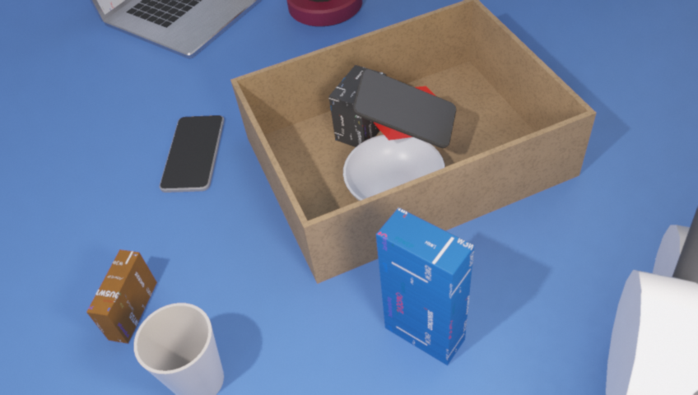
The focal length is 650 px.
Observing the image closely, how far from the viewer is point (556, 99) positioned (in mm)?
890

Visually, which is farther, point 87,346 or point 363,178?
point 363,178

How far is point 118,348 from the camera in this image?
807 mm

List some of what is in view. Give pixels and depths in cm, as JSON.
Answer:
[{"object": "phone", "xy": [193, 154], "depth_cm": 100.4}, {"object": "bowl", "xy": [388, 164], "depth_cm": 95.2}, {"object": "box", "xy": [123, 296], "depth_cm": 78.5}]

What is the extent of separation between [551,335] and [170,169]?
591mm

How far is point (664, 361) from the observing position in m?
0.405

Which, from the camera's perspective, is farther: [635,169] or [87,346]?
[635,169]

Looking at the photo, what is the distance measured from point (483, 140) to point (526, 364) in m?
0.360

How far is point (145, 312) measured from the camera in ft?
2.747

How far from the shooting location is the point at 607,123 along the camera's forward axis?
978mm

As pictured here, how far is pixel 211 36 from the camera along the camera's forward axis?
3.912ft

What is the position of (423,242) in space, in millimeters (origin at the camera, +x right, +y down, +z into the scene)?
(72, 44, 633)

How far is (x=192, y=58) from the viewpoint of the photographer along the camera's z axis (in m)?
1.171

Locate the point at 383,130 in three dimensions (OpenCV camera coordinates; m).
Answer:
(0.049, -0.096, 0.929)

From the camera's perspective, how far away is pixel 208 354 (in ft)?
2.255

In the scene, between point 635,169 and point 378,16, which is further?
point 378,16

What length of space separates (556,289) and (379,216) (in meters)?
0.238

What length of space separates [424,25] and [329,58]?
15.8cm
